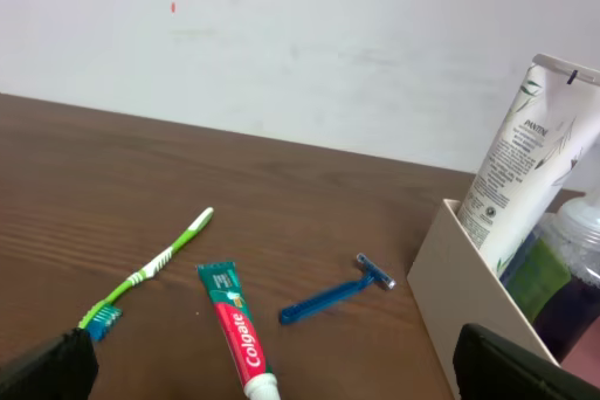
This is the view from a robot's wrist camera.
**Figure out the distance from the fingertips to the toothpaste at (218, 274). Measure in meters. Just the number.**
0.233

**Shift the hand to face the white tube at (569, 101): how much over and up or down? Measure in meters. Just the number. Use signs: + is right and down.**
[0.190, -0.031]

**remaining TCP advance to the toothbrush at (103, 315)? Measure in meters. Just the number.**
0.144

**Which way, and how far, should the hand shift sideways to be centered on the blue razor at (322, 302)? Measure in meters. Just the number. Positive means right.**
0.047

**What lateral offset separates the toothbrush at (103, 315) from the gripper's fingertips? Measure in meters. Just the number. Positive means right.**
-0.119

